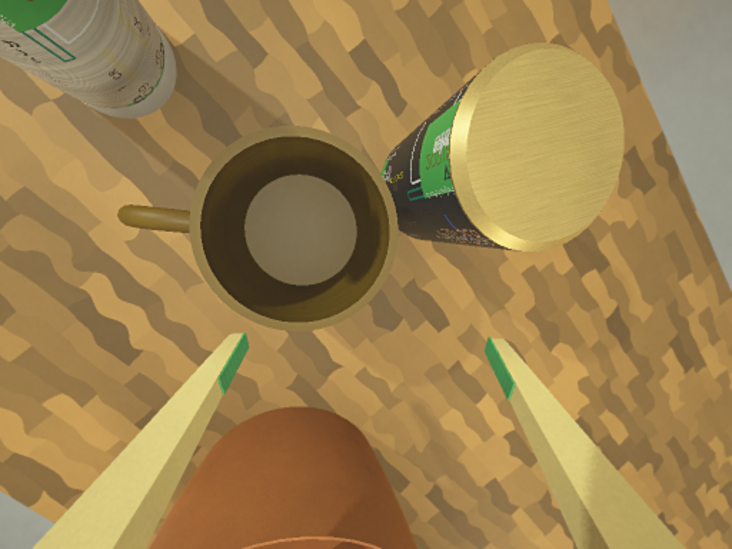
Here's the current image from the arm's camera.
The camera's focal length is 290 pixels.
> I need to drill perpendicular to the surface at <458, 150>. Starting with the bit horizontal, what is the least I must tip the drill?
about 44°
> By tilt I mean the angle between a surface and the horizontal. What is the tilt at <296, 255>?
about 0°
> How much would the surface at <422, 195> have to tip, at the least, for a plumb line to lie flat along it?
about 0°
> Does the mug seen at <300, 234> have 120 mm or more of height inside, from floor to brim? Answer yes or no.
no
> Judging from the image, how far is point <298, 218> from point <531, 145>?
about 139 mm
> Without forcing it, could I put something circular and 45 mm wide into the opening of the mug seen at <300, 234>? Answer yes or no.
yes
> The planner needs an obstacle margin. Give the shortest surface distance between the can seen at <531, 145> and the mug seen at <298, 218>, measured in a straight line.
about 14 mm
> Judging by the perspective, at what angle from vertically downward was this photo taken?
about 15°
